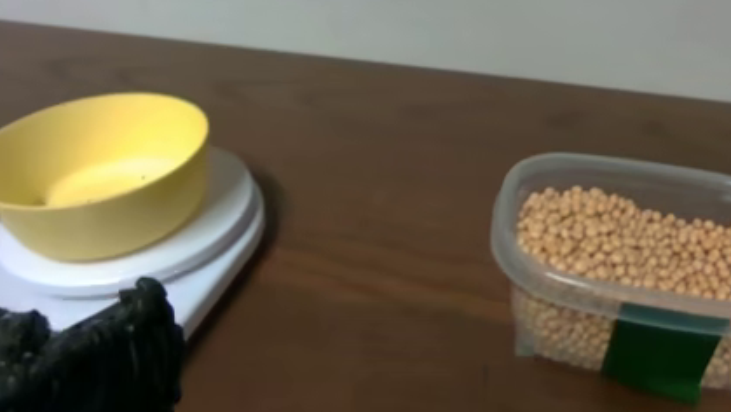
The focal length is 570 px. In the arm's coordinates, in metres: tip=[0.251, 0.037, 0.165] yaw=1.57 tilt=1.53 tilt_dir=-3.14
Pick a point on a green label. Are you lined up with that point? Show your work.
Green label: pixel (658, 351)
Spot straight below the gripper: below the image
Error right in the image ~ 0.100 m
Error up in the image ~ 0.119 m
Image right, in the arm's axes = (cos(yaw), sin(yaw)) = (cos(1.57), sin(1.57)) = (0.001, 1.000)
Image up, in the arm's axes = (-sin(yaw), cos(yaw)) = (-1.000, 0.001)
Move = error right * image right + error up * image up = 0.100 * (0.001, 1.000) + 0.119 * (-1.000, 0.001) = (-0.119, 0.100) m
Target = tip + move = (0.251, 0.037) + (-0.119, 0.100) = (0.132, 0.137) m
Distance to move = sqrt((-0.119)**2 + 0.100**2) = 0.155 m
Lined up (within 0.02 m)? 0.155 >= 0.02, so no
